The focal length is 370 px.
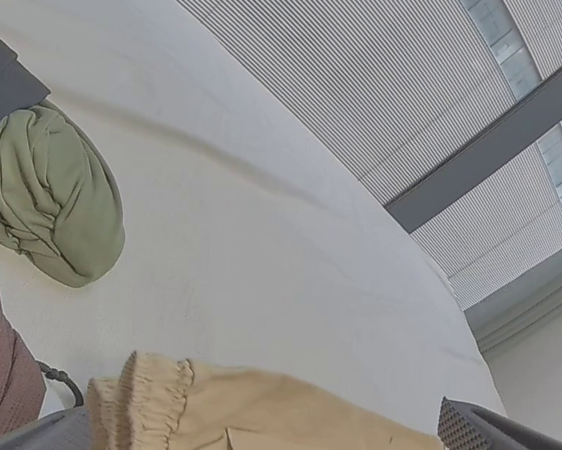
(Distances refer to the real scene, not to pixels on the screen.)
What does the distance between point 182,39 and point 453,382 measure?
94.1cm

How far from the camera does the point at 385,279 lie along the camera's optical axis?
2.548 ft

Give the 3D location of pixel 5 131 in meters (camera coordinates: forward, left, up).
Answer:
(0.190, 0.169, 0.058)

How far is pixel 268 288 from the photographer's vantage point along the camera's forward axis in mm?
401

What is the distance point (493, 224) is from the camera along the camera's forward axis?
156.8cm

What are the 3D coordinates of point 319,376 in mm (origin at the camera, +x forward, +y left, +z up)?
(373, -41, -158)

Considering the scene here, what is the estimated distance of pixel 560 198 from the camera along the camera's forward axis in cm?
151.6

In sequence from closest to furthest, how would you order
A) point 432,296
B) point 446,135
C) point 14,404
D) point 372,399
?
point 14,404 → point 372,399 → point 432,296 → point 446,135

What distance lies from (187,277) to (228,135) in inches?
12.19

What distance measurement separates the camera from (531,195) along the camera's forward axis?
4.910ft

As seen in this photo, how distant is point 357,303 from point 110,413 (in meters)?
0.475

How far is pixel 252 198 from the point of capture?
1.659 feet

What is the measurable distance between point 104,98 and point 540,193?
177.4cm

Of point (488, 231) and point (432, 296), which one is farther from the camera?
point (488, 231)

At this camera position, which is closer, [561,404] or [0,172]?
[0,172]

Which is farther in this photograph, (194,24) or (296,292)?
(194,24)

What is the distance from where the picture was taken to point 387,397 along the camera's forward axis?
0.465 metres

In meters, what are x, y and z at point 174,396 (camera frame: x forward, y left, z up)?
(0.171, 0.053, -0.086)

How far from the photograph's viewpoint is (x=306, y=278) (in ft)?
1.602

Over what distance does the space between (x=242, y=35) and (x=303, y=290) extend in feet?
3.162

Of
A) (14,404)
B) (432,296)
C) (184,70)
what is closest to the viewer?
(14,404)

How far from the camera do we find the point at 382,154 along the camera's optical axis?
4.704ft

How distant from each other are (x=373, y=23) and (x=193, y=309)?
1170 mm
